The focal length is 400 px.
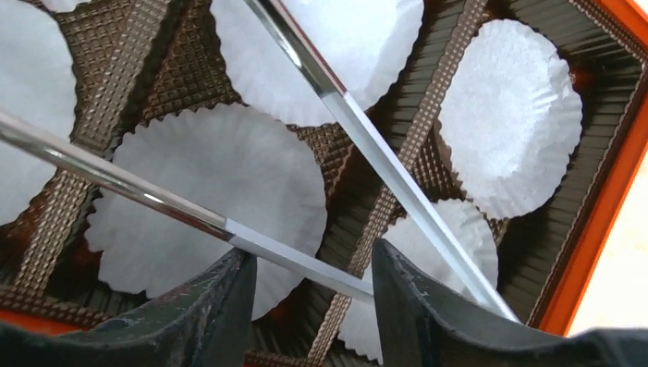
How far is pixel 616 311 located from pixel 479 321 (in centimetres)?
29.0

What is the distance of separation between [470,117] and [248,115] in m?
0.116

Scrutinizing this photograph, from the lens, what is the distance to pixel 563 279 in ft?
0.625

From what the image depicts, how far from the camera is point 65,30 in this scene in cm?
14.2

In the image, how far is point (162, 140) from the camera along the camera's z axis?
15.4 cm

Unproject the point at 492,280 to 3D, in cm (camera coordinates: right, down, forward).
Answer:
(8.9, 5.2, 21.0)

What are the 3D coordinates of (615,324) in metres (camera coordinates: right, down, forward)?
(0.216, 0.104, 0.290)

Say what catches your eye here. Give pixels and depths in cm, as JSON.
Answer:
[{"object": "paper cups", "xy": [219, 189], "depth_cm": 16.5}]

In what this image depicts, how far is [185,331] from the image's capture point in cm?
7.0

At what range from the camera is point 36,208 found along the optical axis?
0.145 m

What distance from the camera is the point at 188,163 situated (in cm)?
15.9

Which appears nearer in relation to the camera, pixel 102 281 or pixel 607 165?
pixel 102 281

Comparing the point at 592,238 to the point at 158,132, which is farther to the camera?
the point at 592,238

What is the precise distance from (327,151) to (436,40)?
0.064 meters

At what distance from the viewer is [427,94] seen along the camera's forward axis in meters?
0.157

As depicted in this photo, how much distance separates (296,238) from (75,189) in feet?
0.283

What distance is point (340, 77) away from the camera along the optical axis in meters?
0.178

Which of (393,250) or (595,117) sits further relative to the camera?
(595,117)
